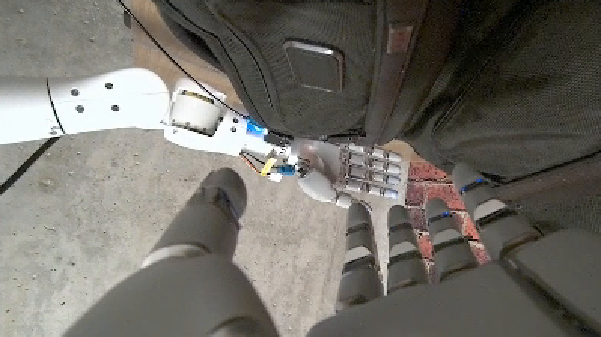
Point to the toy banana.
toy banana not visible

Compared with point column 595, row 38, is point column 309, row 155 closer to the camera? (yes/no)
no

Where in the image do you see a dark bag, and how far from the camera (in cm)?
column 562, row 65, 15 centimetres

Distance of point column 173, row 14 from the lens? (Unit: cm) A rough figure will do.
19

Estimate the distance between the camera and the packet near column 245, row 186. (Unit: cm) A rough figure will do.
no packet in view

